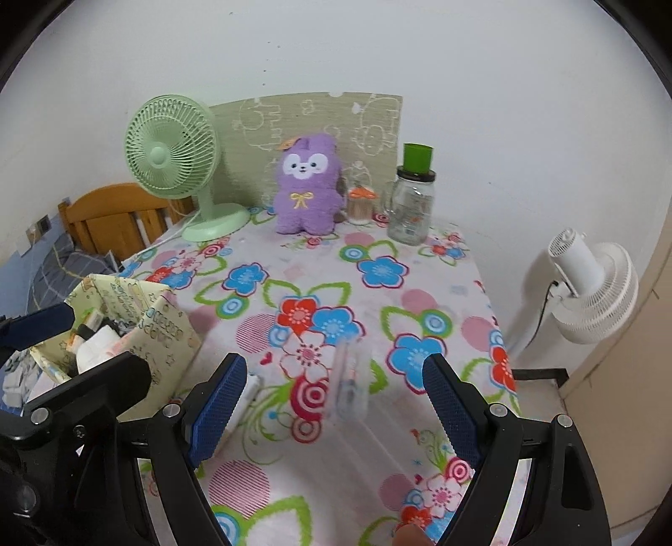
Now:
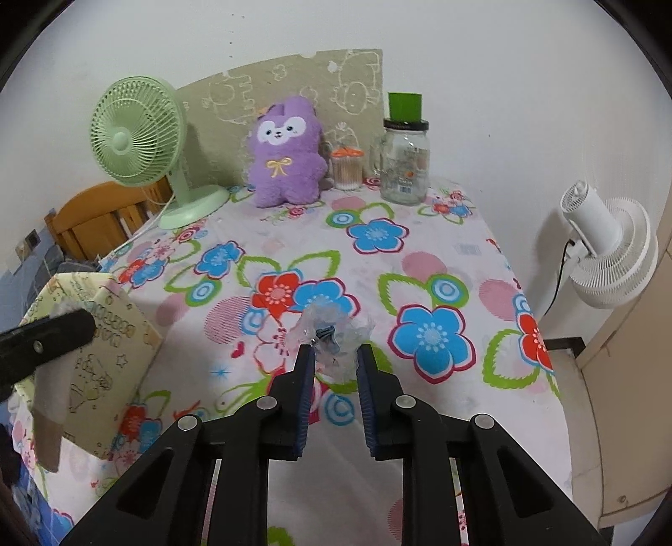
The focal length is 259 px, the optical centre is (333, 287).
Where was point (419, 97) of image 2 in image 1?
[430, 150]
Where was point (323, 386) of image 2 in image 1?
[337, 392]
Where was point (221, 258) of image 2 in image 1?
[247, 278]
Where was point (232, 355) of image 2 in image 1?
[261, 362]
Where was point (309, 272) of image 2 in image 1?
[325, 299]
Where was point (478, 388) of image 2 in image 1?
hidden
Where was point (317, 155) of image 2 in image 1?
[335, 192]
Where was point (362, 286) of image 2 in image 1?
[368, 315]
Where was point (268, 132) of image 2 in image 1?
[293, 166]
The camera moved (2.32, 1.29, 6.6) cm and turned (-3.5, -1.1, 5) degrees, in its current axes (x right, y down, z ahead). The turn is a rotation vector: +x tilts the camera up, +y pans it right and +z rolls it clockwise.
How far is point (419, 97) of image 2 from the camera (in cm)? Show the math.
In image 1: (430, 150)
Lens distortion: too large to triangulate
Depth by eye: about 28.8 cm
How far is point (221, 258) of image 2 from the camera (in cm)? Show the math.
In image 1: (247, 278)
Lens distortion: too large to triangulate
Depth by eye: about 33.5 cm
